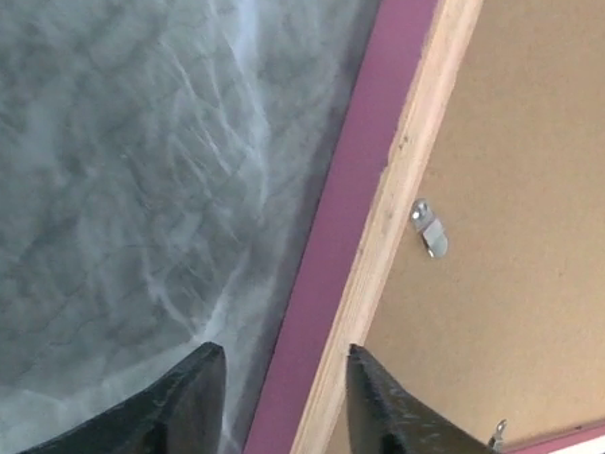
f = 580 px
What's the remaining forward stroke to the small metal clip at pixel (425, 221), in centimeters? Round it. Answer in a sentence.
Ignoring sideways offset, the small metal clip at pixel (425, 221) is ahead of the fingertips along the tool axis by 5 cm.
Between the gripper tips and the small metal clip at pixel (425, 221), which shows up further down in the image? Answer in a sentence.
In the image, the gripper tips appear further down.
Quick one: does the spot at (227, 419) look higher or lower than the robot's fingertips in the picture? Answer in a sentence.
The spot at (227, 419) is lower in the picture.
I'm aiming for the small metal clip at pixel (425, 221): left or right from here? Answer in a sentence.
Compared with the jaws, the small metal clip at pixel (425, 221) is off to the right.
